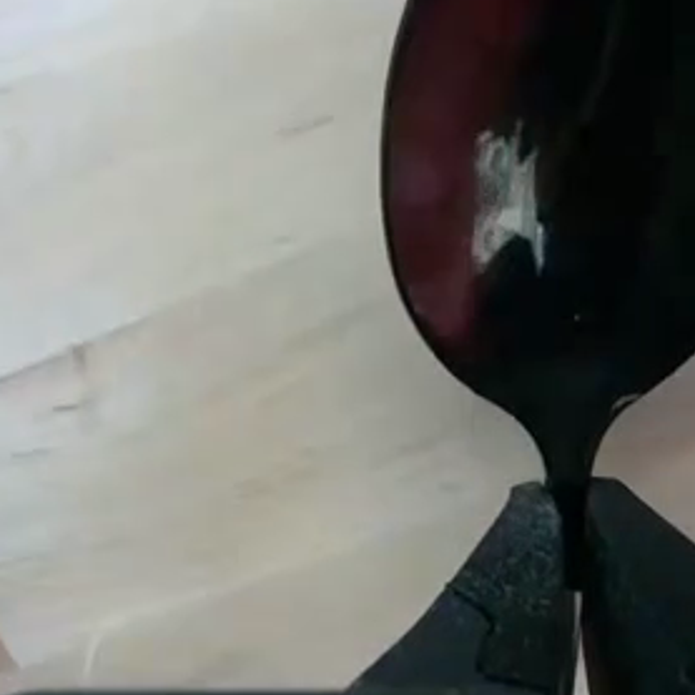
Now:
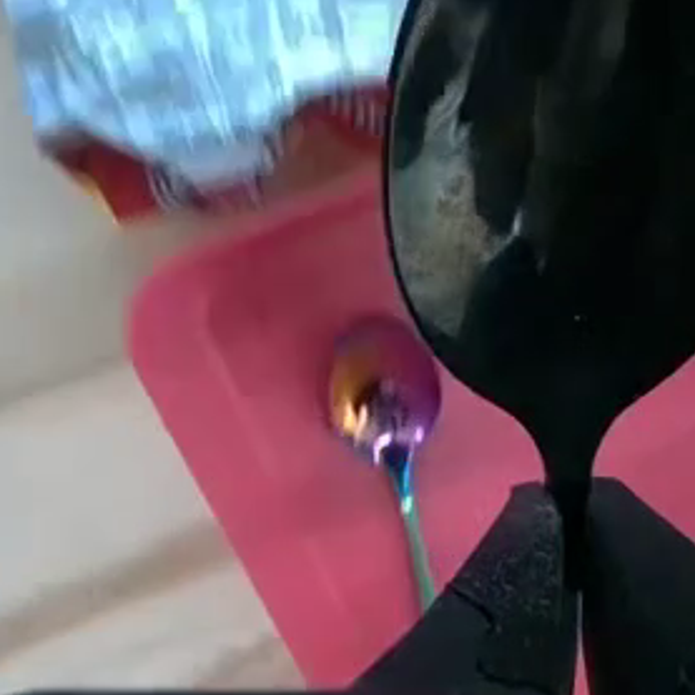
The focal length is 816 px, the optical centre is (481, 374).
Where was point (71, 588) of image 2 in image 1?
out of view
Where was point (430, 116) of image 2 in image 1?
moved
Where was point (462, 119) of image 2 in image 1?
moved
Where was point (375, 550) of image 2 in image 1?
out of view
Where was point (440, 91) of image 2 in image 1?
moved
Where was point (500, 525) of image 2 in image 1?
on the gripper
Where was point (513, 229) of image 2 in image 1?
moved
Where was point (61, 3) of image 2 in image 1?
out of view
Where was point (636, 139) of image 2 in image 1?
moved
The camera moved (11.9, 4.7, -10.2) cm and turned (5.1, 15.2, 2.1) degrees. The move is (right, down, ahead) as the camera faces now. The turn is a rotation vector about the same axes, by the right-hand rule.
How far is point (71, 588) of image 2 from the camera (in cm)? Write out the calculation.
In image 1: out of view, so can't triangulate
Depth ≈ 24.2 cm
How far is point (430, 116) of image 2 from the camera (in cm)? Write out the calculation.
In image 1: it moved, so can't triangulate
Depth ≈ 8.8 cm
